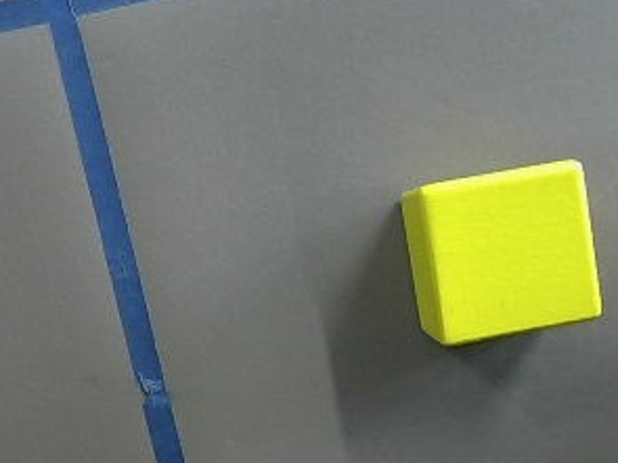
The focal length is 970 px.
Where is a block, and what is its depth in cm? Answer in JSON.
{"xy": [499, 241], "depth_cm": 29.2}
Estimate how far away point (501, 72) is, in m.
0.333
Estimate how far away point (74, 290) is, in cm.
33.7
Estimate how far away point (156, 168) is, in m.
0.333
